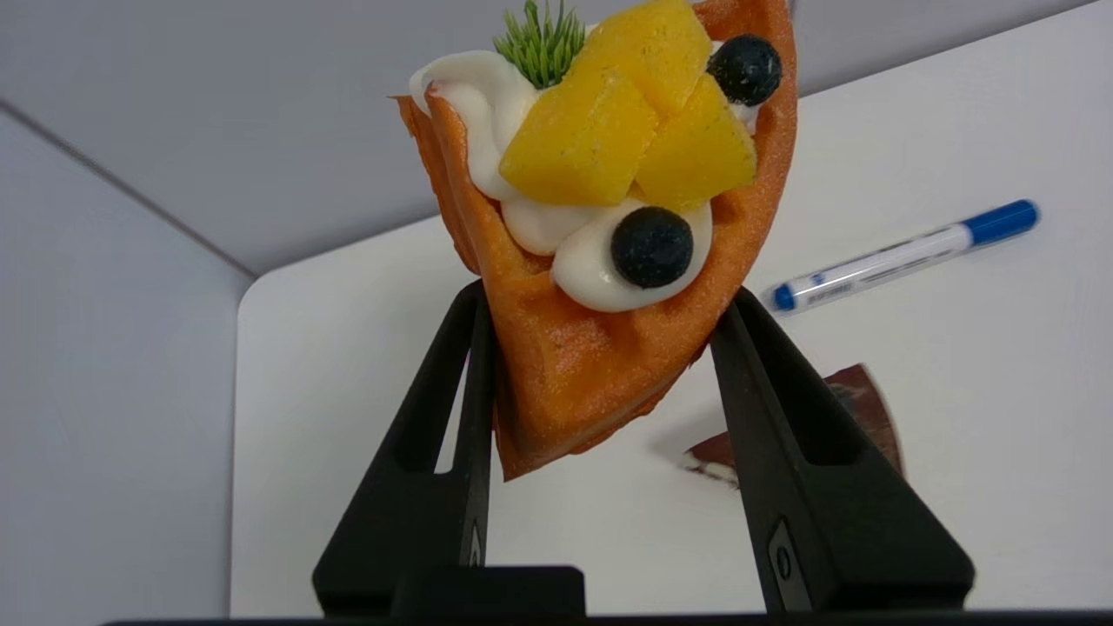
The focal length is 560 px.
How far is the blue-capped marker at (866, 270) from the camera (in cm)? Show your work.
Physical span ≈ 14.8 cm
Edges: (774, 303), (1037, 211)
Span in the image = sqrt((1037 - 774)^2 + (303 - 211)^2) = 279 px
Depth = focal length * physical span / span in the image = 560 * 14.8 / 279 = 29.7 cm
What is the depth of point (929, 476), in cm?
27.4
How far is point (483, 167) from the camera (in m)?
0.11
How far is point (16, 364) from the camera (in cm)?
24.9
